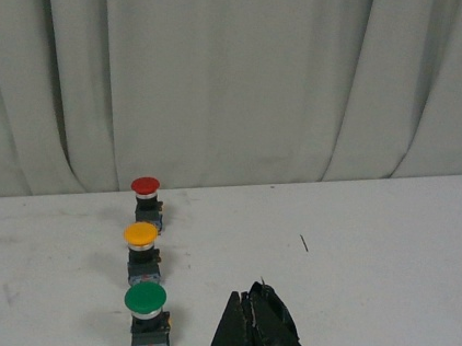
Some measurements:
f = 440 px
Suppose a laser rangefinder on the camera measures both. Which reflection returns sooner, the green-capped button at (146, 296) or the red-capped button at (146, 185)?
The green-capped button

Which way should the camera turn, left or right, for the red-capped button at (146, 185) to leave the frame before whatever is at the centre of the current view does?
Right

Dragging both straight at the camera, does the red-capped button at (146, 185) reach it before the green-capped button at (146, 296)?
No

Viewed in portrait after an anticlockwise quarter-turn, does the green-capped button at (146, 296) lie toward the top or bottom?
Bottom

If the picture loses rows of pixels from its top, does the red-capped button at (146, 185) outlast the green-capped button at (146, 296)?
No

